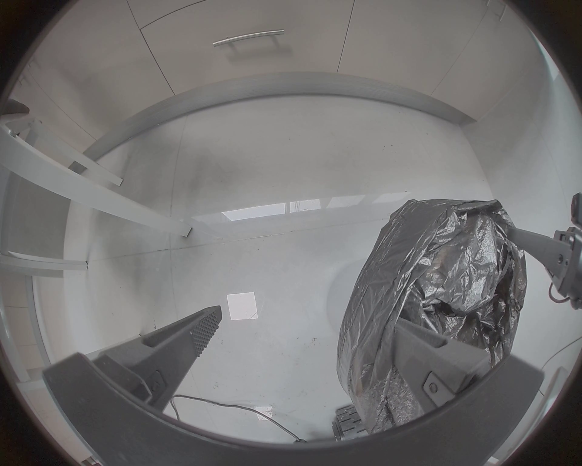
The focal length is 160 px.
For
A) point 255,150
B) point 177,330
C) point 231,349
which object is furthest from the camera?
point 255,150

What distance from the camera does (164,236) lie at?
321mm

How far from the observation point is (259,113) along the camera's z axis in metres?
0.398

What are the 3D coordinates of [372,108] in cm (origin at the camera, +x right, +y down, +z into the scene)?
(28.9, -44.1, 42.3)

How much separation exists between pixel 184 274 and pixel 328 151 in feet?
1.513

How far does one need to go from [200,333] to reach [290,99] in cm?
60.0

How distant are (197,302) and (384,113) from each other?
0.798 meters

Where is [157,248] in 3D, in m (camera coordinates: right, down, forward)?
(-0.332, 0.037, 0.315)

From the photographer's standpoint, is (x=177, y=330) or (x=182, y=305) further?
(x=182, y=305)

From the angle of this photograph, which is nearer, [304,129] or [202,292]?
[202,292]

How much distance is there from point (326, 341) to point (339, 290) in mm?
114

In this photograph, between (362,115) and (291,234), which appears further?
(362,115)

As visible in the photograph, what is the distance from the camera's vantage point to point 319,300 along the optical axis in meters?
0.303

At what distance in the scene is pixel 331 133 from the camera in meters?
0.388

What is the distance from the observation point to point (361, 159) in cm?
37.4

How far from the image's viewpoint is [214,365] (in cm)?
26.4

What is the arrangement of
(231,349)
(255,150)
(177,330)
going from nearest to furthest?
(177,330) → (231,349) → (255,150)

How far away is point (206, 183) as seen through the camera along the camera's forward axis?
349 millimetres

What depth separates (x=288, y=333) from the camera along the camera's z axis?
0.941 feet

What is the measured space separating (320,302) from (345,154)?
36.6cm

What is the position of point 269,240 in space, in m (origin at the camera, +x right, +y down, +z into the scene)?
(-0.045, 0.015, 0.327)

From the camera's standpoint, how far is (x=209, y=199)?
34.2 cm

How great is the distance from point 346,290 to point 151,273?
0.463m
